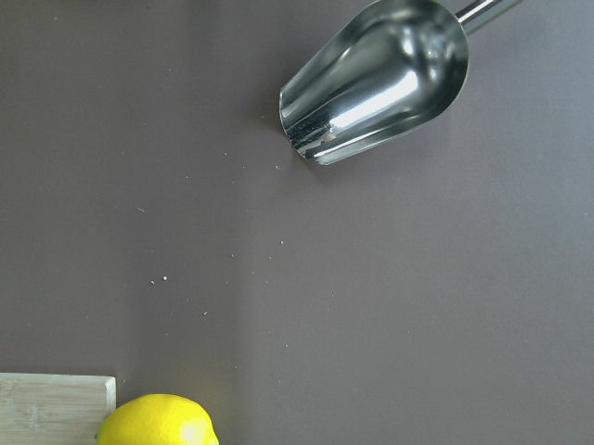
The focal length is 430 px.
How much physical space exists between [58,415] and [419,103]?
0.389m

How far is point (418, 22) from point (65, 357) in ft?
1.292

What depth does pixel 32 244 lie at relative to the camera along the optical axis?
0.362m

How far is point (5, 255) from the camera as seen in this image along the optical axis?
36.3 centimetres

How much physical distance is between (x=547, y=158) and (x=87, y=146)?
38.4 cm

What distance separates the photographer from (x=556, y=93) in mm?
355

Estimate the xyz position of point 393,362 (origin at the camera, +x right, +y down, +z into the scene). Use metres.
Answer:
(0.081, 0.120, 0.362)

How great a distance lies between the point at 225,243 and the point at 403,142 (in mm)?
171

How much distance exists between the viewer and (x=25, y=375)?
0.360 m

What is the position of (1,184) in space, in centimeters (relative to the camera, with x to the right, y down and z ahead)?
(-25.1, -3.1, 36.2)

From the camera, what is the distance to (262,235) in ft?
1.182

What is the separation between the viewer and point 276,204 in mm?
359

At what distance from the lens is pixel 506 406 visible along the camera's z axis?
1.187ft

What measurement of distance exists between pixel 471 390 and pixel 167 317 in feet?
0.865

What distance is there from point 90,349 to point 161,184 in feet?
0.502

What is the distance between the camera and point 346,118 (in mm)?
336

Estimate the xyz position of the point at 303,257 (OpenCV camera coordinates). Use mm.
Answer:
(5, 30, 360)

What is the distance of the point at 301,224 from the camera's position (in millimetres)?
360
